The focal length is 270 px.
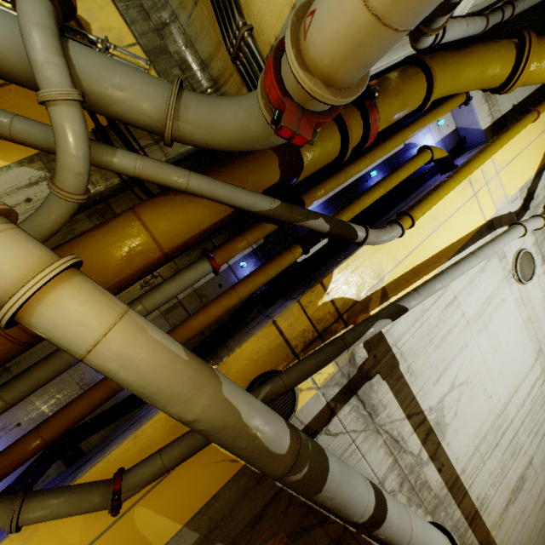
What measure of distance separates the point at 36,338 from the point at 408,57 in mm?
6615

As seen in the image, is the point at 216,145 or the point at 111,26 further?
the point at 111,26

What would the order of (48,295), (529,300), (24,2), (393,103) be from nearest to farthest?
(48,295) < (24,2) < (393,103) < (529,300)

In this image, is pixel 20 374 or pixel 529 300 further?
pixel 529 300

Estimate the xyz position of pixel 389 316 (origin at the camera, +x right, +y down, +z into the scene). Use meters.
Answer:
(1.70, 0.64, 3.95)

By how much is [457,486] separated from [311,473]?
15.8ft

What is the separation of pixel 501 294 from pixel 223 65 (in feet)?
22.5

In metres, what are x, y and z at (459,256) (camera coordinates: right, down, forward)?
(3.68, -0.31, 5.36)

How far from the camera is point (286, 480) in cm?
253

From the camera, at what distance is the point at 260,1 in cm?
238

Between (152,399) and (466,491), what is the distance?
6.72 metres

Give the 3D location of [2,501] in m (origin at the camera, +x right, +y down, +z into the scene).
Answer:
(-2.37, 2.01, 2.40)

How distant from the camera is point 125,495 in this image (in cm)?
268

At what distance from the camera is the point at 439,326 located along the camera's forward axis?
5125 mm

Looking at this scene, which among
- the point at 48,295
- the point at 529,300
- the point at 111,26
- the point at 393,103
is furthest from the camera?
the point at 529,300

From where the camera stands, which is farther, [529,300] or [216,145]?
[529,300]

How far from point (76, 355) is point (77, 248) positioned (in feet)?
4.14

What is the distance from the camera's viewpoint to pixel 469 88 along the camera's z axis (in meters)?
5.27

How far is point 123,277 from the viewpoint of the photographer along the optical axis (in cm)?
289

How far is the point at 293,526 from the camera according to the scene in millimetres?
3879

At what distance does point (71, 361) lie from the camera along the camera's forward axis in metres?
2.90

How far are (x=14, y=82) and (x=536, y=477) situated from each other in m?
11.4

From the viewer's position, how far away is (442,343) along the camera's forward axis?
5.15 meters
